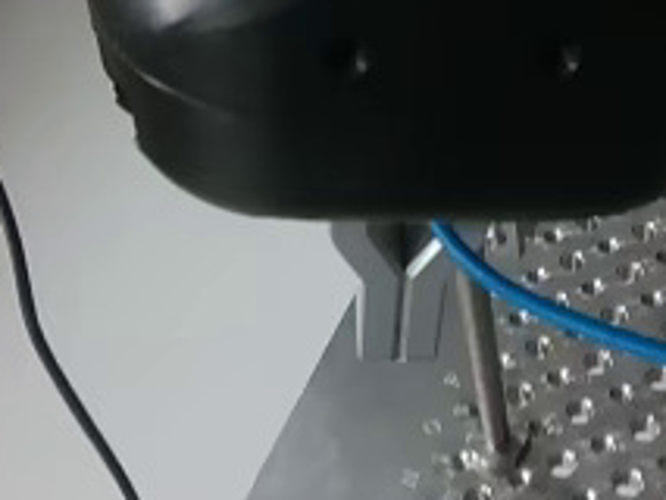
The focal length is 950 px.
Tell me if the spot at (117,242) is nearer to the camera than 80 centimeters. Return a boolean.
false
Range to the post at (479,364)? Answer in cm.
26.4 centimeters
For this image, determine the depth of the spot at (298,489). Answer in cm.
30.7 centimeters
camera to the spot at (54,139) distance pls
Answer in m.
1.557 meters
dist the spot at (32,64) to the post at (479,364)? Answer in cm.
160.7 centimeters
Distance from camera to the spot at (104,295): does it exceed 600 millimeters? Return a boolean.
true
